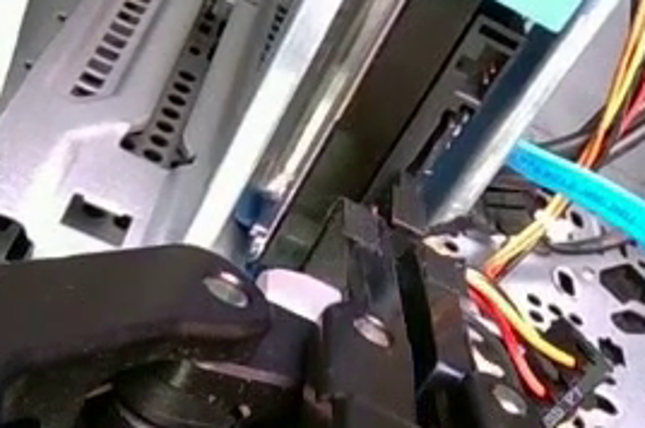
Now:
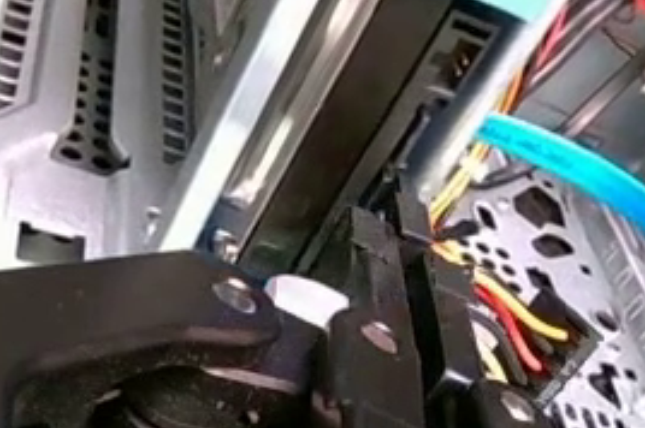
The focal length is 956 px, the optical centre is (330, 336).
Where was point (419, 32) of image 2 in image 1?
[446, 34]
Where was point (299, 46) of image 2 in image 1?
[329, 41]
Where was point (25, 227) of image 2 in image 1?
[77, 198]
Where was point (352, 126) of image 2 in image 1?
[378, 125]
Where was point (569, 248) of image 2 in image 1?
out of view
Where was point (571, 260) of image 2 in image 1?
out of view
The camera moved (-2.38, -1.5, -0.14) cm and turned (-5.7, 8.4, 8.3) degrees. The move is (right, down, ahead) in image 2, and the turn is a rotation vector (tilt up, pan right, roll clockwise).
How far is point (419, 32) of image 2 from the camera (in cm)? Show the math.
In image 1: (446, 34)
Lens distortion: small
With the camera's turn undone = (446, 34) rotated by (5.7, -8.4, -8.3) degrees = (254, -77)
Parallax in x = 254 - 419 = -165 px
Pixels from centre = 254 - 330 = -76 px
Depth = (focal length * move right - pixels from centre * move ahead) / parallax = (956 * (-2.38) - (-76) * (-0.14)) / (-165) = (-2275.28 - 10.64) / (-165) = -2285.92 / (-165) = 13.9 cm
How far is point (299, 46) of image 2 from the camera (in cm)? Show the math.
In image 1: (329, 41)
Lens distortion: small
With the camera's turn undone = (329, 41) rotated by (5.7, -8.4, -8.3) degrees = (133, -58)
Parallax in x = 133 - 299 = -166 px
Pixels from centre = 133 - 330 = -197 px
Depth = (focal length * move right - pixels from centre * move ahead) / parallax = (956 * (-2.38) - (-197) * (-0.14)) / (-166) = (-2275.28 - 27.58) / (-166) = -2302.86 / (-166) = 13.9 cm
